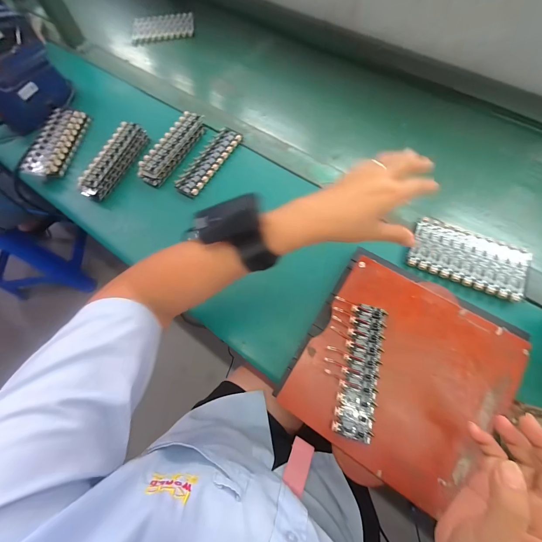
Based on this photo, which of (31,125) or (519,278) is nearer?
(519,278)

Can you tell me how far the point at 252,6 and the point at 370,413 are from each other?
992 millimetres

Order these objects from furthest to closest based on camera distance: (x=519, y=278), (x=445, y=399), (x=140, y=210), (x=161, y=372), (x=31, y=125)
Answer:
(x=161, y=372), (x=31, y=125), (x=140, y=210), (x=519, y=278), (x=445, y=399)

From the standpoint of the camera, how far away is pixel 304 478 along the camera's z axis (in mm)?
366

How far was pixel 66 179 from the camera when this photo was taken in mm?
526

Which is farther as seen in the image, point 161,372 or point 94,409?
point 161,372

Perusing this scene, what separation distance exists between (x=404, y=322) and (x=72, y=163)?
66.4 cm

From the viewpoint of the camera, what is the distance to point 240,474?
10.09 inches

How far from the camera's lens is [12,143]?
0.567m

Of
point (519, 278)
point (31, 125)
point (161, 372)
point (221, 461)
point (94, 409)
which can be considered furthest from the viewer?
point (161, 372)

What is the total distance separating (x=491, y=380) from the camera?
0.317 m

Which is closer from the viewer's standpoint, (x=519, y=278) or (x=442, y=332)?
(x=442, y=332)

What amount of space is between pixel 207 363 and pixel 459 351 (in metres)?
0.710

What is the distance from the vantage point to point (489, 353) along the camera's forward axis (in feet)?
1.074

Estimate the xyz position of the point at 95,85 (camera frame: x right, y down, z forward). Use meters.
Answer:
(-0.399, -0.422, 0.608)

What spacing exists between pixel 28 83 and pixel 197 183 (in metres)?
0.400

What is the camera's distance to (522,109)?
52.7cm

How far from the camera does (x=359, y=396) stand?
1.048 ft

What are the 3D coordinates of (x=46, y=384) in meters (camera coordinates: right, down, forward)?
(-0.157, 0.080, 0.188)

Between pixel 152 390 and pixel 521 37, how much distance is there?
3.613 feet

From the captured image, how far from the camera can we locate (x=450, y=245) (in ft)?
1.360

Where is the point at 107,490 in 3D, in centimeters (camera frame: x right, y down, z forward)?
(-11.2, 15.0, 18.3)

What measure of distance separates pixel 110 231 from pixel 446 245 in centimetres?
56.6
